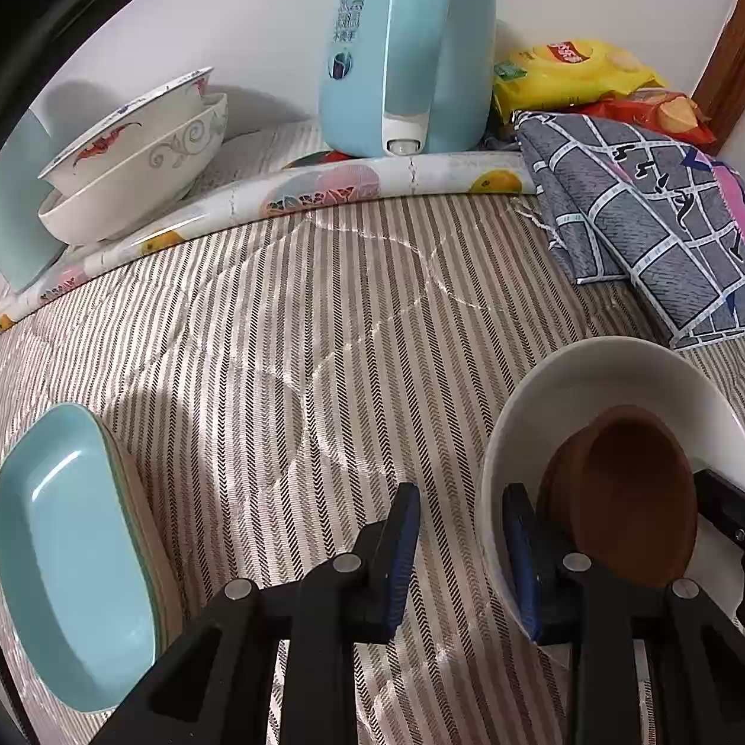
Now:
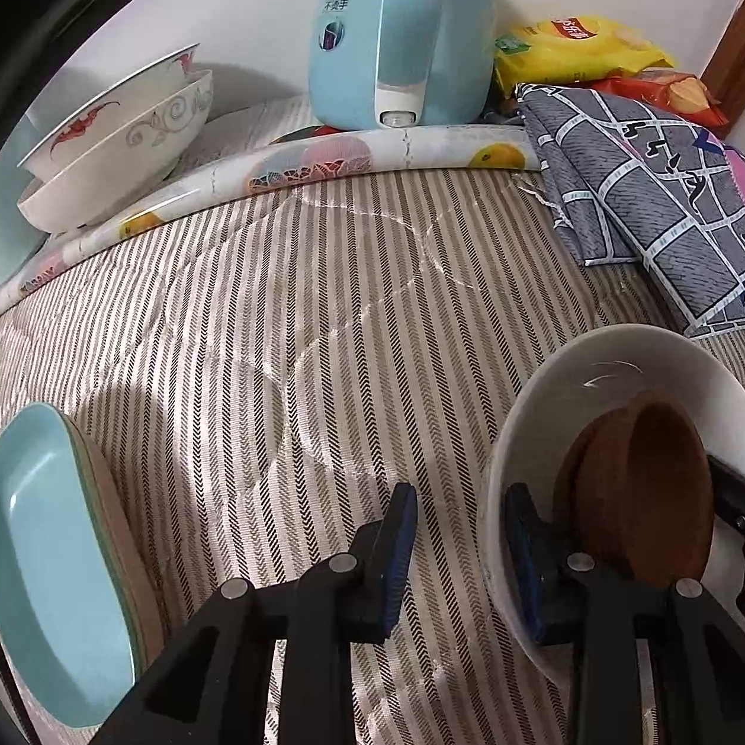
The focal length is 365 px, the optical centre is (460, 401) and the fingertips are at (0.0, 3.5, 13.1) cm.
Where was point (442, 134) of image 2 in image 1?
[445, 161]
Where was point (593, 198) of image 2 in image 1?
[584, 220]
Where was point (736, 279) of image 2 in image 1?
[718, 292]
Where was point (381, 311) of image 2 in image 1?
[391, 328]
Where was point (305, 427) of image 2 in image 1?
[322, 430]
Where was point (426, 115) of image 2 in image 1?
[430, 143]
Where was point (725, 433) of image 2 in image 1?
[709, 441]
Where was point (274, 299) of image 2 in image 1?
[292, 315]
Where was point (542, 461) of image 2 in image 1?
[533, 458]
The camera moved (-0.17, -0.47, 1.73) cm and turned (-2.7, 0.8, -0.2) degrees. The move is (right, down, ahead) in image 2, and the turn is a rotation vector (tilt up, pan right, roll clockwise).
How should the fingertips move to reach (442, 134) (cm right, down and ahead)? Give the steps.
Same point in image 1: (445, 161)
Lens distortion: too large to triangulate
Depth ≈ 18.3 cm
Right of the camera ≈ -1.1 cm
Down from the camera ≈ -16.7 cm
Offset = (right, down, depth) - fingertips = (-1.1, -16.7, 18.3) - (0.0, 3.5, 13.1) = (-1.1, -20.2, 5.2) cm
Between the fingers? no
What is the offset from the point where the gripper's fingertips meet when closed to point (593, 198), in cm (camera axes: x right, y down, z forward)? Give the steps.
Same point in image 1: (584, 220)
Lens distortion: too large to triangulate
Depth ≈ 17.5 cm
Right of the camera ≈ 7.6 cm
Down from the camera ≈ -11.7 cm
Offset = (right, down, depth) - fingertips = (7.6, -11.7, 17.5) - (0.0, 3.5, 13.1) = (7.6, -15.2, 4.4) cm
Between the fingers? no
